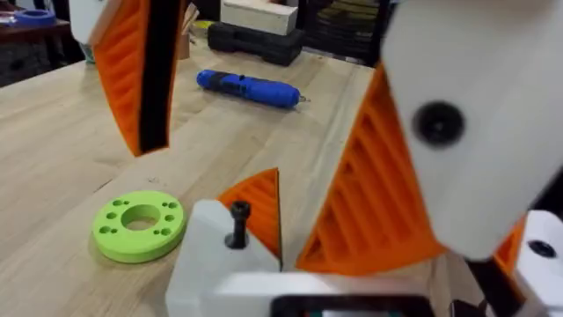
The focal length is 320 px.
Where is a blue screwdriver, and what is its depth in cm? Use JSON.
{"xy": [246, 88], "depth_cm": 62.1}
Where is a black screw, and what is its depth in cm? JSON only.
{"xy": [237, 224], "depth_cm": 15.8}
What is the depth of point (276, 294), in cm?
12.3
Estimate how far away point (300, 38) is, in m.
0.89
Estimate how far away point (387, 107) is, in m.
0.10
